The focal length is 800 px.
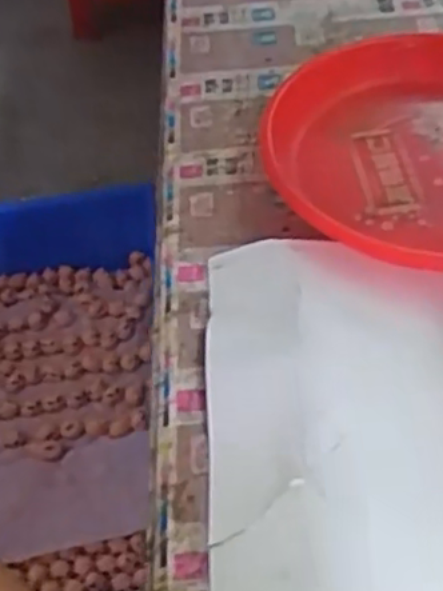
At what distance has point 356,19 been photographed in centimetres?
69.9

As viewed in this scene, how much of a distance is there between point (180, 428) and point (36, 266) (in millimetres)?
890

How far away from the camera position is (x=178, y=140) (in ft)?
2.036

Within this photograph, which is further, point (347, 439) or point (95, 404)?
point (95, 404)

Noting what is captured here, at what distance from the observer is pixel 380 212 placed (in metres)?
0.525

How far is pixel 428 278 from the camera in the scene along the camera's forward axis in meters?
0.486

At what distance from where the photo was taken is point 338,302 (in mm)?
478

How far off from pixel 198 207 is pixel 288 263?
92 millimetres

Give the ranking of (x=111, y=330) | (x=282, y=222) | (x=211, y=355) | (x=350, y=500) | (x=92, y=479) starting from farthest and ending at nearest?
(x=111, y=330) → (x=92, y=479) → (x=282, y=222) → (x=211, y=355) → (x=350, y=500)

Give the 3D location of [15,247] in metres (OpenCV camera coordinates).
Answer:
(-0.320, -0.074, 1.273)

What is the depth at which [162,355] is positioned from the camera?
1.608ft

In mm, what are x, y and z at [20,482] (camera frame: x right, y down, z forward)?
(-259, 242, 1049)

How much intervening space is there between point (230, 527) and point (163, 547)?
3.6cm

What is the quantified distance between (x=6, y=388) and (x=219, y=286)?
2.382 ft

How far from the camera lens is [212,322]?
48.6 cm

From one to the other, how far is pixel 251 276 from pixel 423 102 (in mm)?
221

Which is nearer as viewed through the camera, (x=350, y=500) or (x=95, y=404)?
(x=350, y=500)

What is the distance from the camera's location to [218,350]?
1.537 feet

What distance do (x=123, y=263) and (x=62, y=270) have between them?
0.098 metres

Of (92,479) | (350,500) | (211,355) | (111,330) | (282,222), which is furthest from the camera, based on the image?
(111,330)

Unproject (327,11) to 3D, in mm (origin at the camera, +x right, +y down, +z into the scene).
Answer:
(93, -250, 707)

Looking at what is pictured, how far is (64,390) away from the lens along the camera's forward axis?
1.143m
